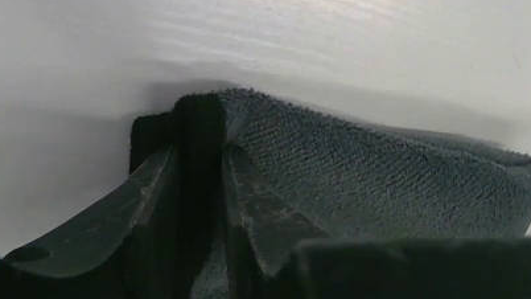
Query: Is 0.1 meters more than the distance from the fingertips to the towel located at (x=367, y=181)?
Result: Yes.
